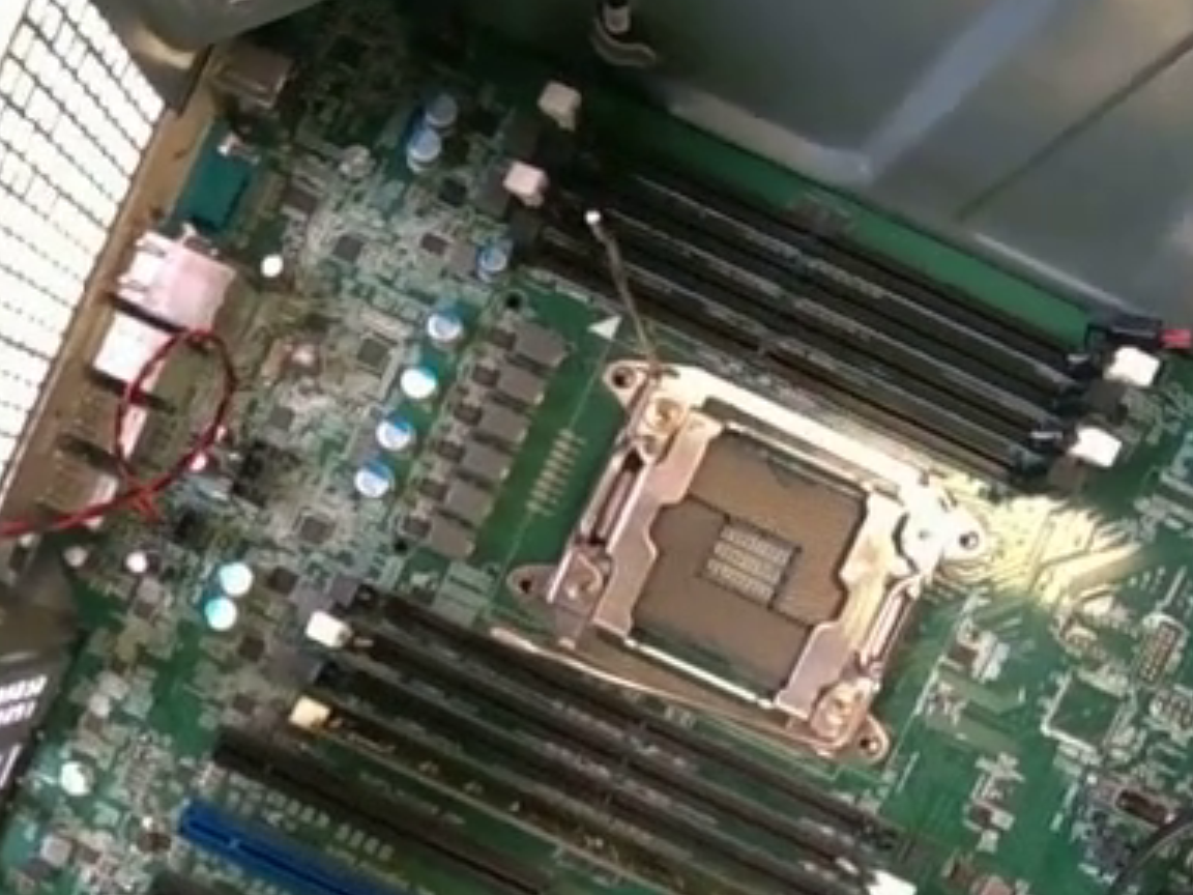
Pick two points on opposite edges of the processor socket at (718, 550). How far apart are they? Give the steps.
True size: about 8.2 cm
Edges: (591, 496), (902, 630)
Size in pixels = sqrt((902 - 591)^2 + (630 - 496)^2) = 339 px
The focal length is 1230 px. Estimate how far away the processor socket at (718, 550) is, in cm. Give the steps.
Distance from the camera = focal length * true size / size in pixels = 1230 * 8.2 / 339 = 29.8 cm
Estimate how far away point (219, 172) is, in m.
0.296
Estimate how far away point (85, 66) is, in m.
0.225
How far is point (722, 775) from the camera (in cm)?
30.1
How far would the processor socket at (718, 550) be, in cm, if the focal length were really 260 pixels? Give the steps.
Distance from the camera = focal length * true size / size in pixels = 260 * 8.2 / 339 = 6.3 cm
